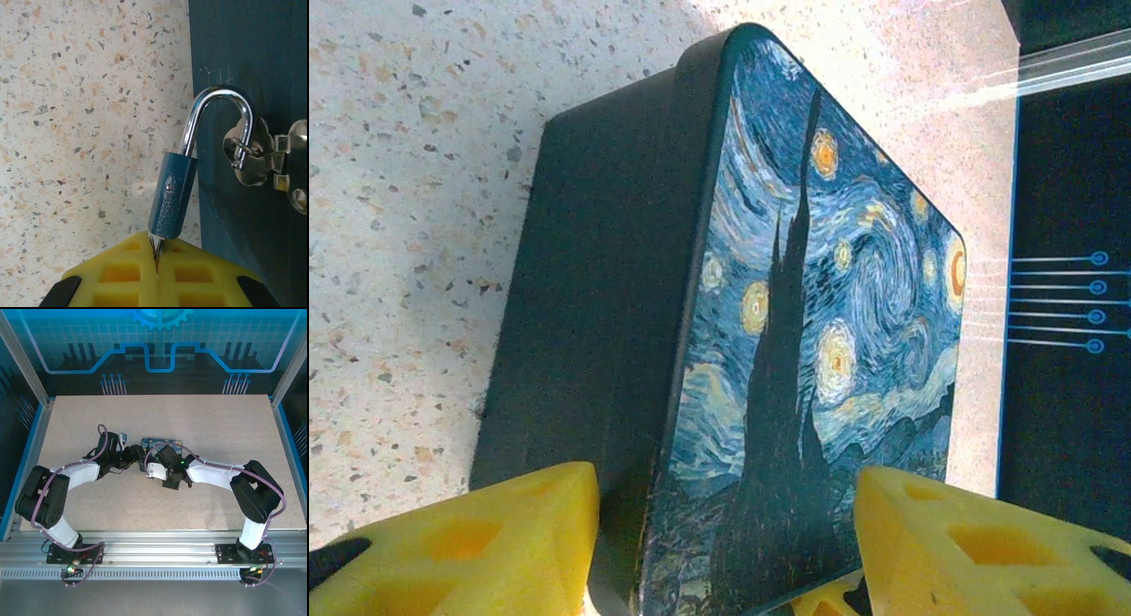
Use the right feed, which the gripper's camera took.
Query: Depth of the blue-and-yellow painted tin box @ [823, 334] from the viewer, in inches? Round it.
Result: ~5 in.
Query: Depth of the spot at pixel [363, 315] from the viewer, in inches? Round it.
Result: ~5 in.
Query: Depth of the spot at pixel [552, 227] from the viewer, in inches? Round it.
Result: ~5 in.
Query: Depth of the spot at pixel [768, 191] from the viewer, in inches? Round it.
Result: ~4 in.
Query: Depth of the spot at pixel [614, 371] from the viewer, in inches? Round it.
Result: ~4 in.
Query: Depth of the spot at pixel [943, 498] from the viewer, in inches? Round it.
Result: ~3 in.
